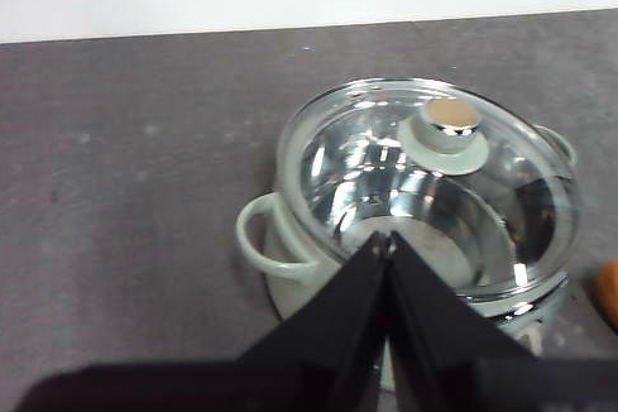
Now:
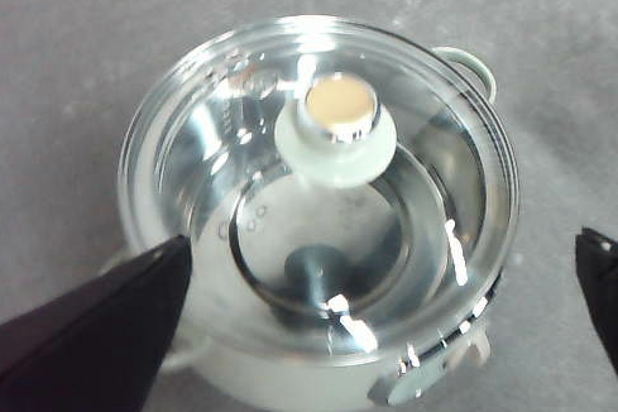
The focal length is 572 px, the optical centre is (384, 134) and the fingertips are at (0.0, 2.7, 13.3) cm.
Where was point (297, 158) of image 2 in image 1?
[411, 149]
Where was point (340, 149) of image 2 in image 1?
[444, 148]
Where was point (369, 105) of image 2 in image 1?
[472, 119]
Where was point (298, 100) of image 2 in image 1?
[421, 109]
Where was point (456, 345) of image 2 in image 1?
[516, 326]
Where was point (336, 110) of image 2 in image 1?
[448, 118]
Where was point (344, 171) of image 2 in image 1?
[444, 164]
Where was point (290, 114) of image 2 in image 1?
[411, 123]
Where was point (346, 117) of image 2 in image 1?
[454, 123]
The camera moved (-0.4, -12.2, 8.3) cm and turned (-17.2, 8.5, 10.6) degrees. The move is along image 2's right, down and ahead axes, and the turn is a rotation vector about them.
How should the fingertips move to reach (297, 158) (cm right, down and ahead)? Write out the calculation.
Match in image 1: (411, 149)
Lens distortion: small
Corrected for the turn = (411, 149) rotated by (17.2, -8.5, -10.6) degrees = (311, -24)
Shift in y = -24 − 158 = -182 px
Pixels from centre = -24 − 134 = -158 px
Depth = (focal length × move down − pixels from centre × move ahead) ÷ shift = (572 × (-12.2) − (-158) × 8.3) ÷ (-182) = (-6978.4 − (-1311.4)) ÷ (-182) = -5667 ÷ (-182) = 31.1 cm
Right of the camera = (x − centre x) × depth ÷ focal length = (297 − 384) × 31.1 ÷ 572 = -4.7 cm
Down from the camera = (y − centre y) × depth ÷ focal length = (158 − 134) × 31.1 ÷ 572 = 1.3 cm
Offset = (right, down, depth) − fingertips = (-4.7, 1.3, 31.1) − (0.0, 2.7, 13.3) = (-4.7, -1.4, 17.8) cm
Would closing now pinch that exact spot? no
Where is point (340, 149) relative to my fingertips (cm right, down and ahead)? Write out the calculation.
Match in image 1: (444, 148)
Lens distortion: small
Corrected for the turn = (444, 148) rotated by (17.2, -8.5, -10.6) degrees = (345, -31)
Shift in y = -31 − 149 = -180 px
Pixels from centre = -31 − 134 = -165 px
Depth = (focal length × move down − pixels from centre × move ahead) ÷ shift = (572 × (-12.2) − (-165) × 8.3) ÷ (-180) = (-6978.4 − (-1369.5)) ÷ (-180) = -5608.9 ÷ (-180) = 31.2 cm
Right of the camera = (x − centre x) × depth ÷ focal length = (340 − 384) × 31.2 ÷ 572 = -2.4 cm
Down from the camera = (y − centre y) × depth ÷ focal length = (149 − 134) × 31.2 ÷ 572 = 0.8 cm
Offset = (right, down, depth) − fingertips = (-2.4, 0.8, 31.2) − (0.0, 2.7, 13.3) = (-2.4, -1.9, 17.9) cm
Would closing now pinch that exact spot? no
